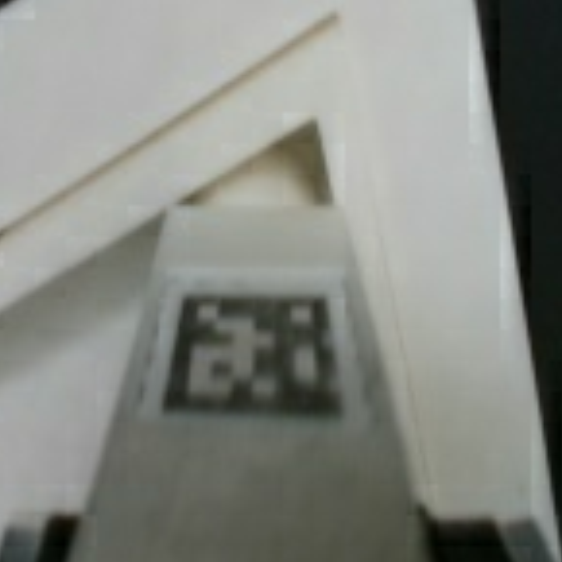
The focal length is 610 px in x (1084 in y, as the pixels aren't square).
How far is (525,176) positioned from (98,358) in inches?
3.80

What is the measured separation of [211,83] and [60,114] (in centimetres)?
2.7

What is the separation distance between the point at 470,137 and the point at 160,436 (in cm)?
6.1

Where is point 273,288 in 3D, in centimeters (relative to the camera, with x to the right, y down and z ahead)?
(-0.1, 0.1, 8.7)

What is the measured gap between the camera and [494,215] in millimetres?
105

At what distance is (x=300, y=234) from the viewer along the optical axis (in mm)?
101

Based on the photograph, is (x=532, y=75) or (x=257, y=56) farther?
(x=532, y=75)

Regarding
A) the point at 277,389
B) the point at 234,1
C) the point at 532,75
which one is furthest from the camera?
the point at 532,75

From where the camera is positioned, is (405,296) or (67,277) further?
(67,277)

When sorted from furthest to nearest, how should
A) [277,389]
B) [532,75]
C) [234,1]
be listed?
[532,75], [234,1], [277,389]

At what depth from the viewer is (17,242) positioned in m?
0.109

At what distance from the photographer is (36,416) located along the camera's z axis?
145mm

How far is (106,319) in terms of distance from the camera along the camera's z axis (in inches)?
5.48

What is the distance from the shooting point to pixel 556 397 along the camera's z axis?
0.142 m

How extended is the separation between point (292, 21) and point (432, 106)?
0.95 inches

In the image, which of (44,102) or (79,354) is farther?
(79,354)

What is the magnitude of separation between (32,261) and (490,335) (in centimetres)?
8.2

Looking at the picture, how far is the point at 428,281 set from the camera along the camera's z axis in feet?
0.354

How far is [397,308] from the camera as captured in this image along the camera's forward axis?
0.109m

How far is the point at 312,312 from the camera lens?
0.274ft

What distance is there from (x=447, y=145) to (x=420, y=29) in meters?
0.012

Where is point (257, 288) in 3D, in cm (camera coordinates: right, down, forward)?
(-0.3, 0.1, 8.7)

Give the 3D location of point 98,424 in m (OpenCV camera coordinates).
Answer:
(-0.044, 0.019, 0.145)
